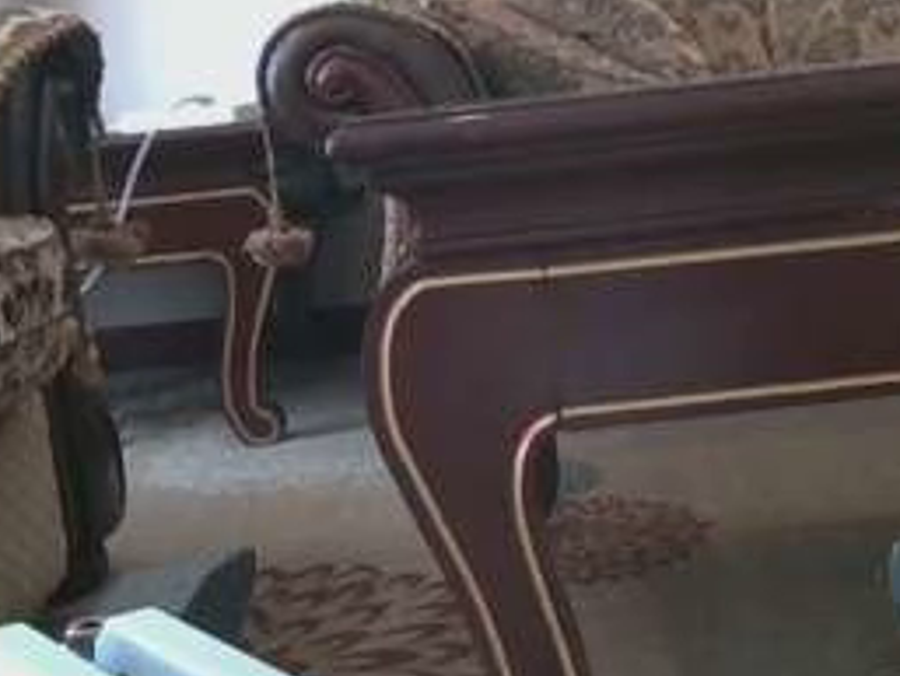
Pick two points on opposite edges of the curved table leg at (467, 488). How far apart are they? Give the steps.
True span ≈ 9.6 cm
Edge pixels: (405, 496), (555, 478)
Apparent span = √((555 - 405)² + (496 - 478)²) = 151 px
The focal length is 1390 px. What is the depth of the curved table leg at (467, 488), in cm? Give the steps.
Depth = focal length × true span / apparent span = 1390 × 9.6 / 151 = 88.4 cm
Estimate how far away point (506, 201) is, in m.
0.85
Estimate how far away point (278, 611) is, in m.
1.44
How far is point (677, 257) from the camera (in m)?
0.86
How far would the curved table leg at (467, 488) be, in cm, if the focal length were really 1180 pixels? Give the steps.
Depth = focal length × true span / apparent span = 1180 × 9.6 / 151 = 75.0 cm
